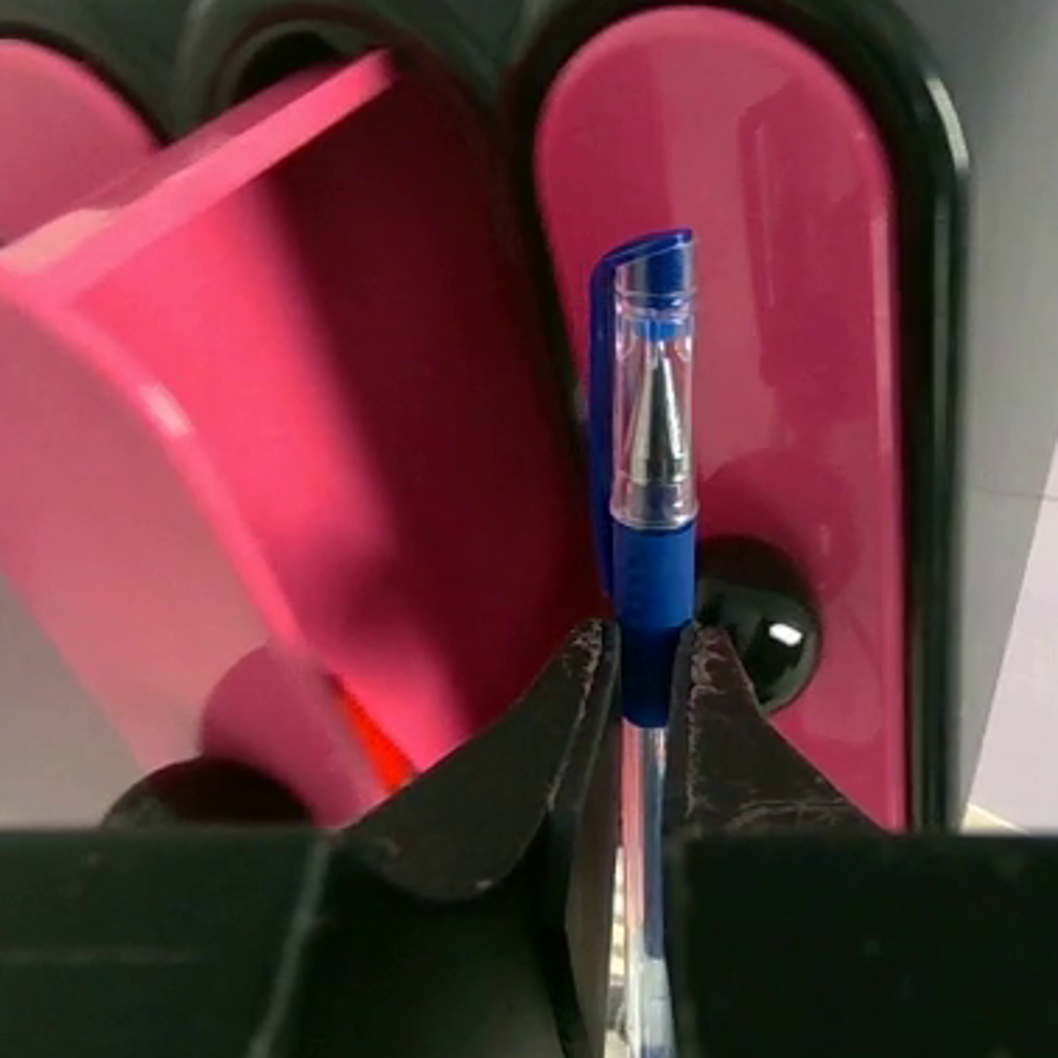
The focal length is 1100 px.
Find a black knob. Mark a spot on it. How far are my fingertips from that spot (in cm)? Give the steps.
Where the fingertips would meet: pixel (653, 649), depth ≈ 14.9 cm
Black knob: pixel (754, 591), depth ≈ 16.9 cm
Forward = object depth - fingertip depth = 16.9 - 14.9 = 2.0 cm
Right of the fingertips ≈ 1.5 cm
Down from the fingertips ≈ -0.7 cm
Total distance = sqrt(forward^2 + right^2 + down^2) = sqrt(2.0^2 + 1.5^2 + (-0.7)^2) = 2.6 cm
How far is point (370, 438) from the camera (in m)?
0.201
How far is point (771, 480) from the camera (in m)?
0.167
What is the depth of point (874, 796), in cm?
20.3
